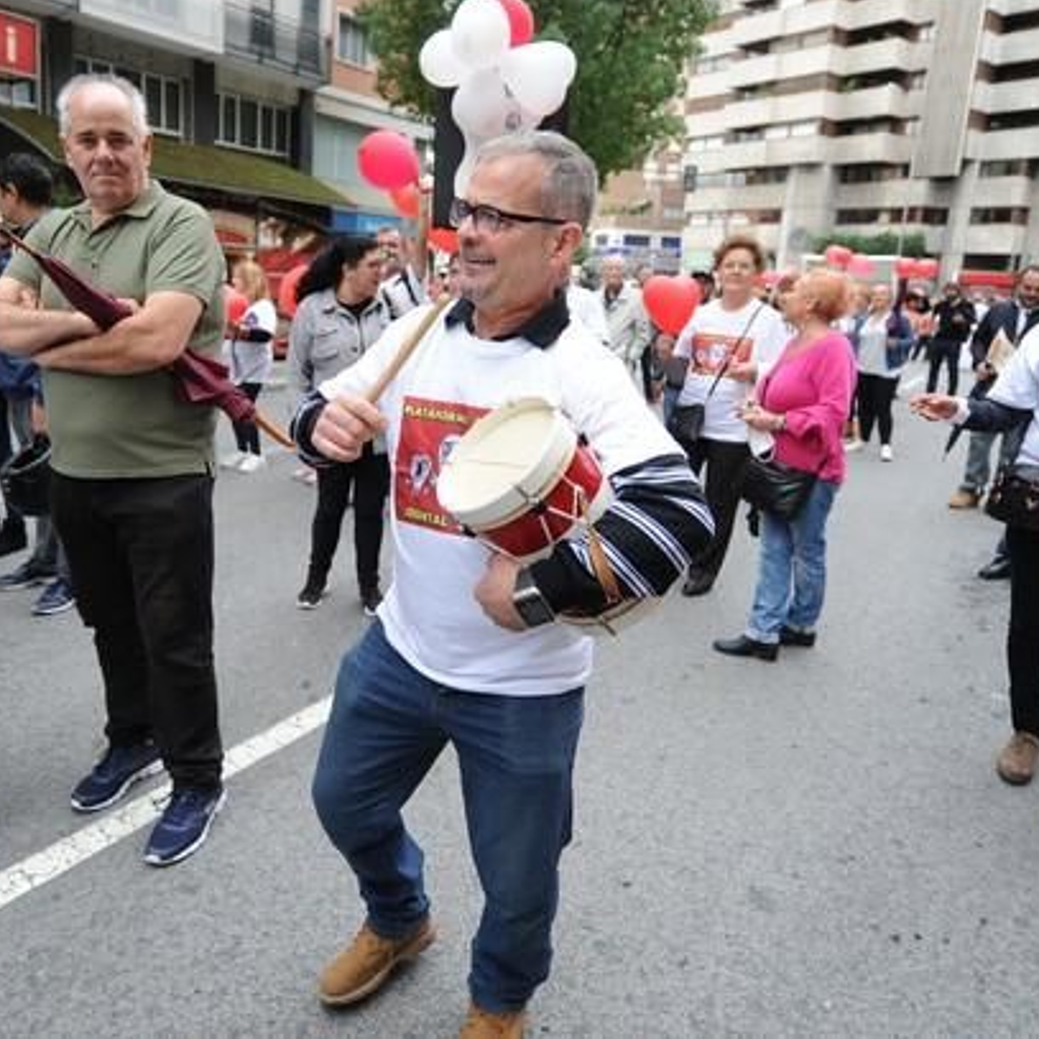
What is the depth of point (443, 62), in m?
2.738
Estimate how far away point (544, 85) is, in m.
2.516
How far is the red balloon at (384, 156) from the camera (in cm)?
420.3
